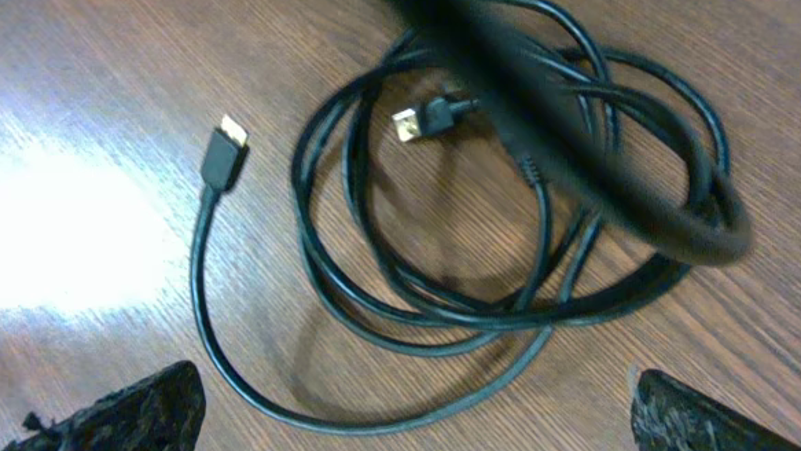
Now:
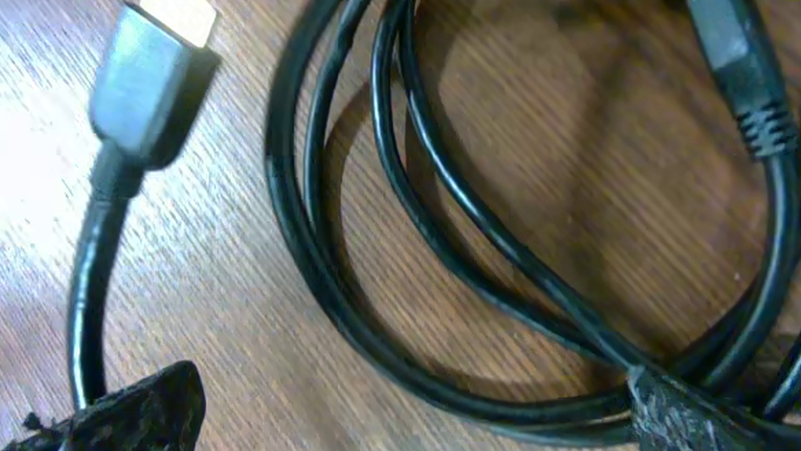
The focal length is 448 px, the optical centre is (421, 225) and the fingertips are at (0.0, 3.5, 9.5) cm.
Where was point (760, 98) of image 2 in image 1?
[525, 155]
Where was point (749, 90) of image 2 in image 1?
[519, 151]
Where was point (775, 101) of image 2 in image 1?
[532, 157]
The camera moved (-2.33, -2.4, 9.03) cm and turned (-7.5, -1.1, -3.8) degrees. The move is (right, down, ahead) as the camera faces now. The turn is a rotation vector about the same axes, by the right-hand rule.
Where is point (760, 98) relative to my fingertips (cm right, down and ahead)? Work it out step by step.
Same point in image 1: (525, 155)
Lens distortion: small
Without the rotation = (525, 155) rotated by (7.5, 1.1, 3.8) degrees = (544, 101)
Disparity in x = 544 - 760 = -216 px
Pixels from centre = 544 - 421 = 123 px
Depth = (focal length * move right - pixels from centre * move ahead) / disparity = (448 * (-2.33) - 123 * 9.03) / (-216) = (-1043.84 - 1110.69) / (-216) = -2154.53 / (-216) = 10.0 cm
Right of the camera = (x - centre x) * depth / focal length = (760 - 421) * 10.0 / 448 = 7.6 cm
Down from the camera = (y - centre y) * depth / focal length = (98 - 225) * 10.0 / 448 = -2.8 cm
Offset = (right, down, depth) - fingertips = (7.6, -2.8, 10.0) - (0.0, 3.5, 9.5) = (7.6, -6.3, 0.5) cm
Between the fingers? no
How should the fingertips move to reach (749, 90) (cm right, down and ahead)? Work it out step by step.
Same point in image 1: (519, 151)
Lens distortion: small
Without the rotation = (519, 151) rotated by (7.5, 1.1, 3.8) degrees = (538, 96)
Disparity in x = 538 - 749 = -211 px
Pixels from centre = 538 - 421 = 117 px
Depth = (focal length * move right - pixels from centre * move ahead) / disparity = (448 * (-2.33) - 117 * 9.03) / (-211) = (-1043.84 - 1056.51) / (-211) = -2100.35 / (-211) = 10.0 cm
Right of the camera ≈ 7.4 cm
Down from the camera ≈ -3.1 cm
Offset = (right, down, depth) - fingertips = (7.4, -3.1, 10.0) - (0.0, 3.5, 9.5) = (7.4, -6.6, 0.5) cm
Between the fingers? no
